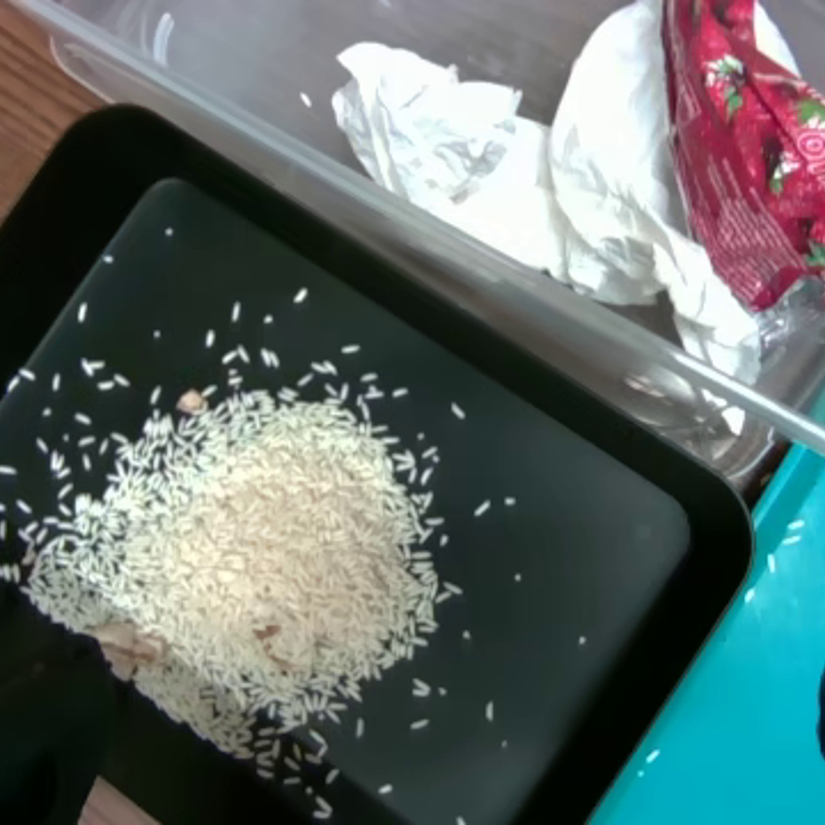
<question>How much does the wrist need to advance for the fingertips to be even with the black tray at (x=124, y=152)?
A: 13.9 centimeters
B: 21.7 centimeters</question>
<answer>B</answer>
<question>How far does the red wrapper sit from the gripper fingertips?
A: 17.5 centimeters
B: 10.0 centimeters</question>
<answer>A</answer>
<question>Lateral offset, tool tip to the black tray?
A: 12.8 centimeters left
B: 12.8 centimeters right</question>
<answer>A</answer>
